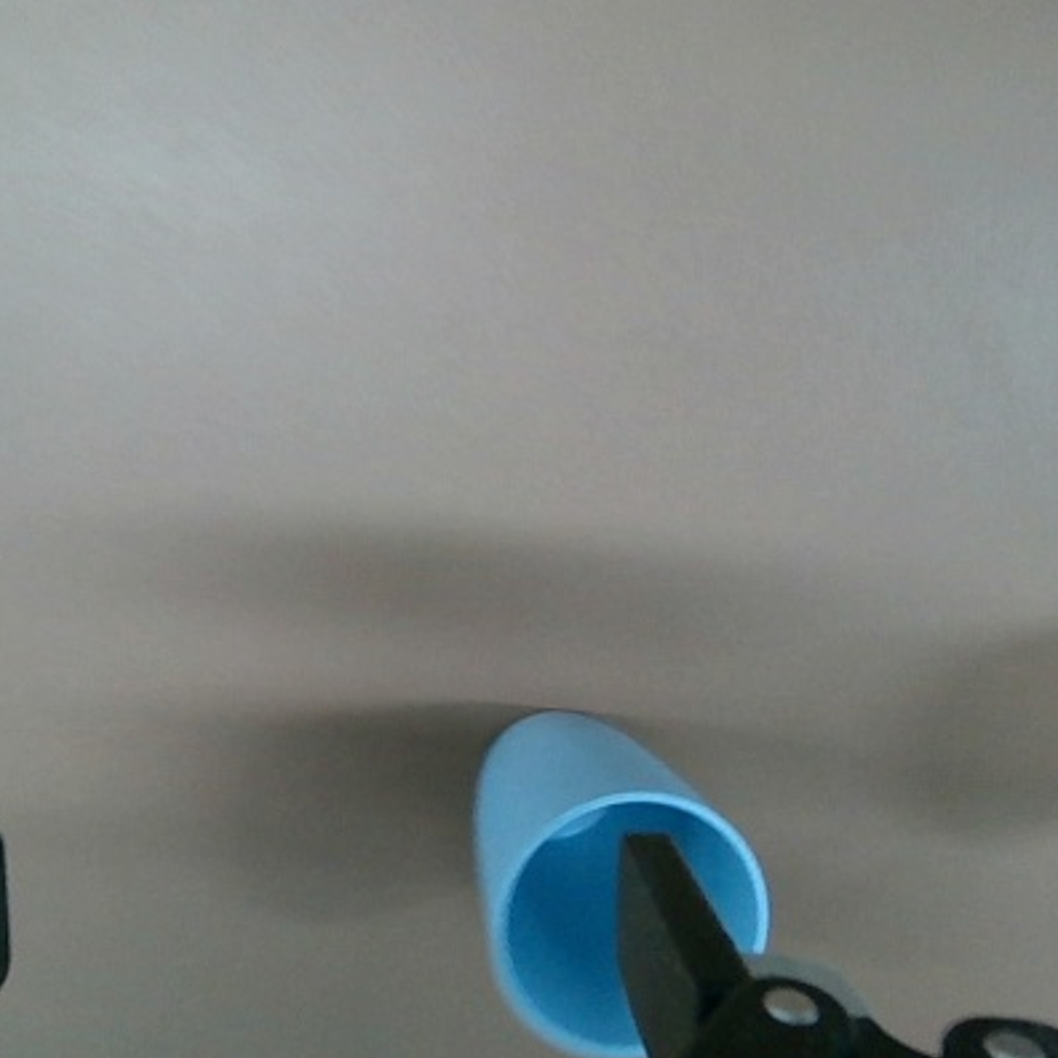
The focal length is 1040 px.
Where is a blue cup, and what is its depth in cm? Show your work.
Location: (570, 784)
Opposite edges: (495, 977), (686, 786)
Apparent size = sqrt((686 - 495)^2 + (977 - 786)^2) = 270 px
Actual size: about 7.6 cm
Depth = focal length * actual size / apparent size = 1040 * 7.6 / 270 = 29.3 cm
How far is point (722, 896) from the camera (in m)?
0.311
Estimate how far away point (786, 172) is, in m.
0.368
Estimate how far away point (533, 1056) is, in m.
0.400
